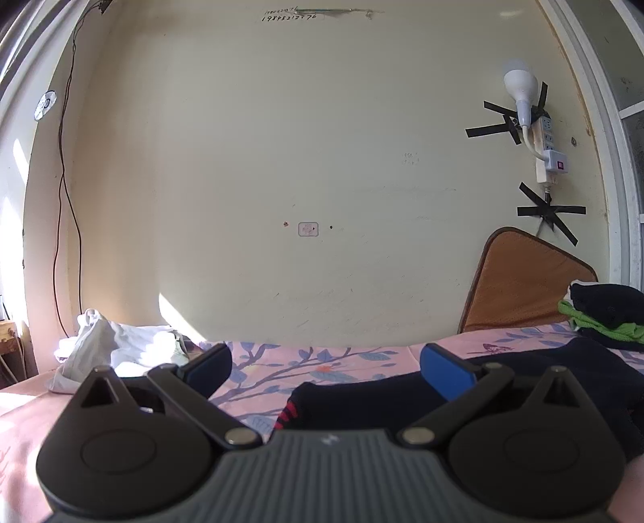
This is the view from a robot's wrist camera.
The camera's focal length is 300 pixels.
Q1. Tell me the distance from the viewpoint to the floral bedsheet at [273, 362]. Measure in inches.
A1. Its depth is about 17.9 in.

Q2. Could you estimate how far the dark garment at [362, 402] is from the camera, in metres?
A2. The dark garment at [362, 402] sits about 0.218 m away.

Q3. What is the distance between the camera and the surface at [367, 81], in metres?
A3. Looks like 0.486 m.

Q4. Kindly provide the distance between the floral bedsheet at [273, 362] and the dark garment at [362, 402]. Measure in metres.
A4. My estimate is 0.265 m.

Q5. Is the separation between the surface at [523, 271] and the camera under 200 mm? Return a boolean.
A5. False

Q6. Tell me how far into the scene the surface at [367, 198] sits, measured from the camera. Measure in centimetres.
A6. Its depth is about 50.4 cm.

